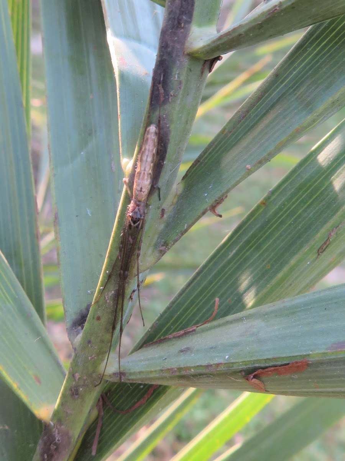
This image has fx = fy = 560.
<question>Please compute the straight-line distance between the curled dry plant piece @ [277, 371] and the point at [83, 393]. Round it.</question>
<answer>8 centimetres.</answer>
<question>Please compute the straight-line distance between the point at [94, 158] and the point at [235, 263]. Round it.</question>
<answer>9 centimetres.</answer>
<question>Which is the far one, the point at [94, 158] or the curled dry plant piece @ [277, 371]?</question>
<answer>The point at [94, 158].</answer>
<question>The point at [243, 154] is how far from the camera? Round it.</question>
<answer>22 centimetres.</answer>
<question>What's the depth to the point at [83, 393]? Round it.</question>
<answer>22 centimetres.</answer>
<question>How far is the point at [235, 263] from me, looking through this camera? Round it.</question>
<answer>25 centimetres.</answer>
